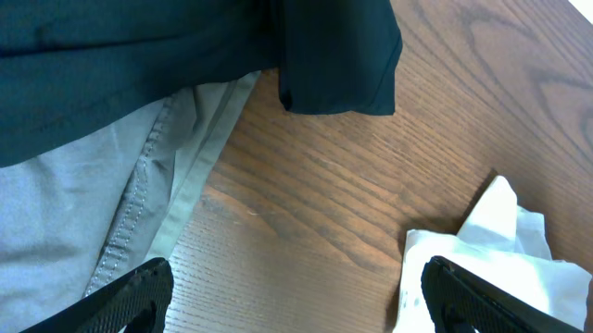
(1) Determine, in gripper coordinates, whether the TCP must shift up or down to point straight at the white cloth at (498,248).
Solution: down
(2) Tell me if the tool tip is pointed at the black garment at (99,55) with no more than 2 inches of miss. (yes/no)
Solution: no
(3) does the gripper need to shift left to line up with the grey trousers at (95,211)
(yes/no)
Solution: yes
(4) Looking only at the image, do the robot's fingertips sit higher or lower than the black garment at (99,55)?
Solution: lower
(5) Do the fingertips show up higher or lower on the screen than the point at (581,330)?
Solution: higher
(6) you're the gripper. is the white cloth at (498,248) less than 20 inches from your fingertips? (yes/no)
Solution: yes
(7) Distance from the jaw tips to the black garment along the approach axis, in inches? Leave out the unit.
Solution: 3
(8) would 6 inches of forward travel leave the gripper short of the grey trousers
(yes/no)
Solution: no
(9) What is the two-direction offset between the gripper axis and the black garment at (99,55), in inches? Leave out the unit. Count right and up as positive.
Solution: [-4, 2]
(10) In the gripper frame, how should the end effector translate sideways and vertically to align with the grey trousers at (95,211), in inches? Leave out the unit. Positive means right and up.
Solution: [-4, -1]
